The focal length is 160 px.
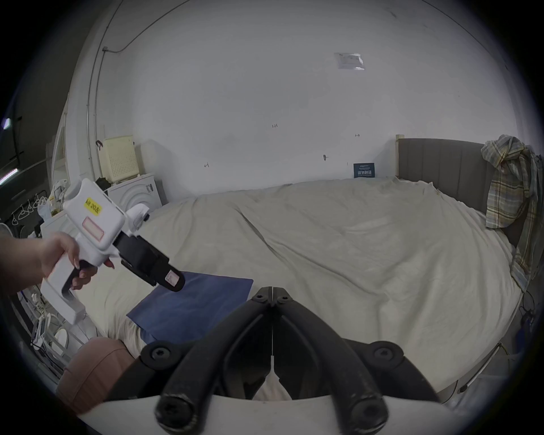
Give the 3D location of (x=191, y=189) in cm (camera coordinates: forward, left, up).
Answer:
(142.1, 77.4, 26.9)

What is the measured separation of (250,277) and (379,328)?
0.28m

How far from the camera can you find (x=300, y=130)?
1065 mm

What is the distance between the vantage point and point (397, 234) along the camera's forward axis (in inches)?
14.64

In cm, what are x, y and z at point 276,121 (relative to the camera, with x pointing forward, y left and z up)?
(106.5, -3.2, 71.6)

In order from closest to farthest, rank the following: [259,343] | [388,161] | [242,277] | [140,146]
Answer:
[259,343]
[242,277]
[388,161]
[140,146]

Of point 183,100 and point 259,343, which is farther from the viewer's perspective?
point 183,100

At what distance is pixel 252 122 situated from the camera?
1.09 m

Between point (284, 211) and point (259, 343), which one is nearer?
point (259, 343)

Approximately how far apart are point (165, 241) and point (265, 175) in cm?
89.3

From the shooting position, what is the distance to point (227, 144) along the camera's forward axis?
1192 mm

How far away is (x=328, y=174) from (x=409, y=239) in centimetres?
90.4

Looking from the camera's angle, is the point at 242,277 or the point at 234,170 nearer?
the point at 242,277

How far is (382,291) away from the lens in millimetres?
236

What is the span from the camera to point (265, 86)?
0.96 m

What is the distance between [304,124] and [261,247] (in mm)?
1003

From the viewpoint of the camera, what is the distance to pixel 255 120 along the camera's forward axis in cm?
108.5

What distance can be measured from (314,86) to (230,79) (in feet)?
2.19

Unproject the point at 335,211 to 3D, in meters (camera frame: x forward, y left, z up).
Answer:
(0.590, -0.246, 0.025)

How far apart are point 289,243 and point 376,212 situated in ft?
1.15

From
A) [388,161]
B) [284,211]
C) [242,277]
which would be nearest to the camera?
[242,277]

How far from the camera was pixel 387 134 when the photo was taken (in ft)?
3.04

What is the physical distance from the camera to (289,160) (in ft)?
3.83
